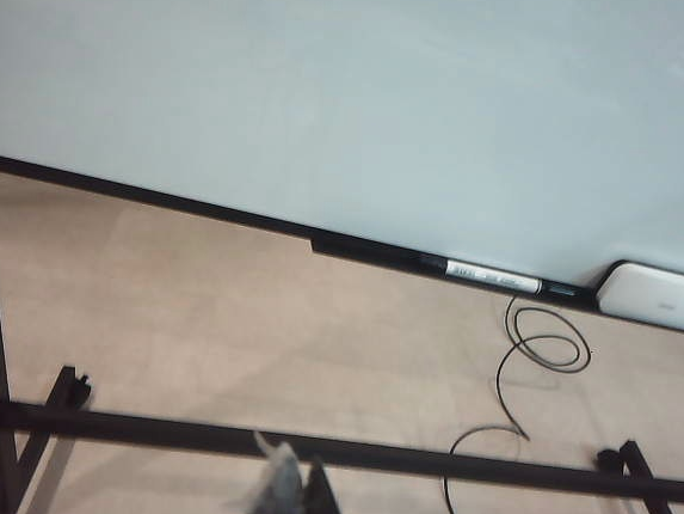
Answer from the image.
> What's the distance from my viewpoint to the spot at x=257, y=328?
52.9 inches
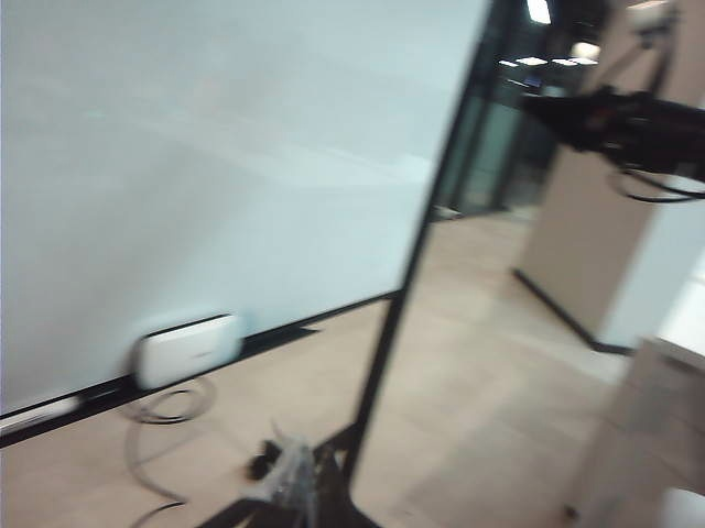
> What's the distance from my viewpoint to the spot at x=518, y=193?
214.3 inches
